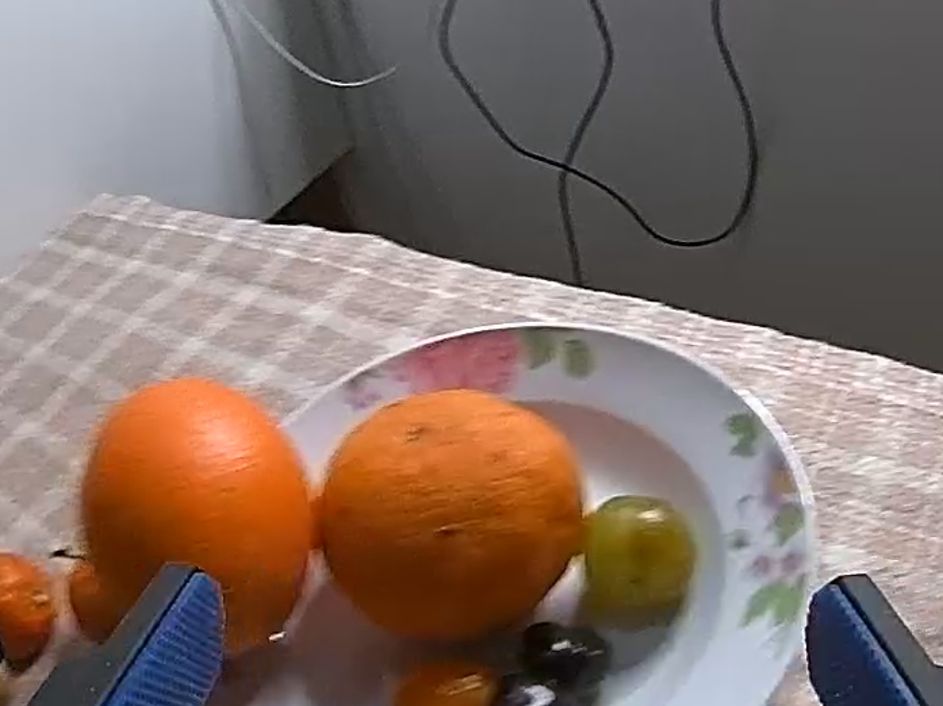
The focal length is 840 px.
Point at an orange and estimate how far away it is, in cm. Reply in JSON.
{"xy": [453, 505], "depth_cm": 20.3}
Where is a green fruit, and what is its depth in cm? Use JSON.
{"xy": [641, 553], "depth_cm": 21.8}
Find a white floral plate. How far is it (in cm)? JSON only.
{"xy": [650, 419], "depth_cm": 26.5}
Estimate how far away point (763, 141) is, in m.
0.56
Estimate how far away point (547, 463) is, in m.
0.21
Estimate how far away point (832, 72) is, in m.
0.50
